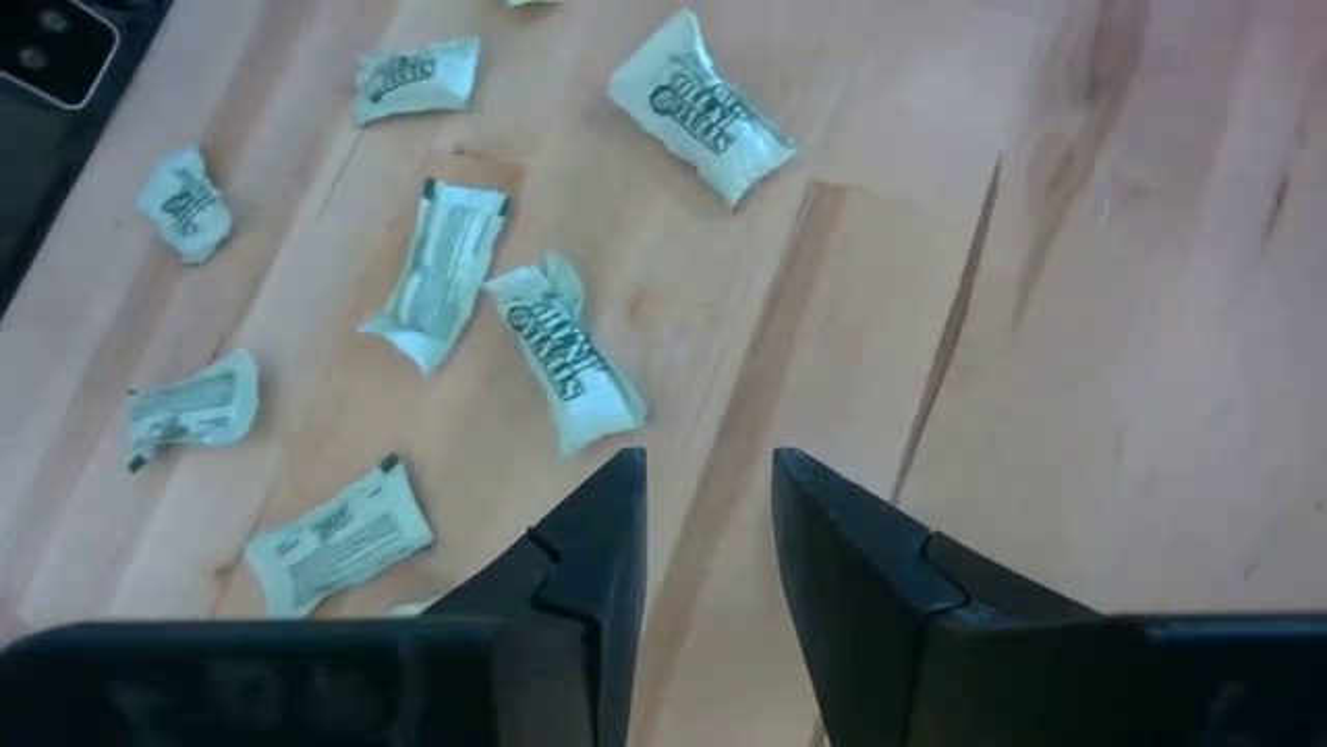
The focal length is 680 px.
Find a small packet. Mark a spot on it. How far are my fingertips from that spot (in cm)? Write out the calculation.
Where the fingertips would meet: at (724, 485), depth ≈ 10.9 cm
Small packet: at (596, 403), depth ≈ 17.4 cm
Ahead = object depth - fingertip depth = 17.4 - 10.9 = 6.5 cm
Right of the fingertips ≈ -2.7 cm
Down from the fingertips ≈ -1.0 cm
Distance = sqrt(ahead^2 + right^2 + down^2) = sqrt(6.5^2 + (-2.7)^2 + (-1.0)^2) = 7.1 cm
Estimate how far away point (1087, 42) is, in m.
0.164
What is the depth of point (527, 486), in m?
0.182
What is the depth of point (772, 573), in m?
0.156
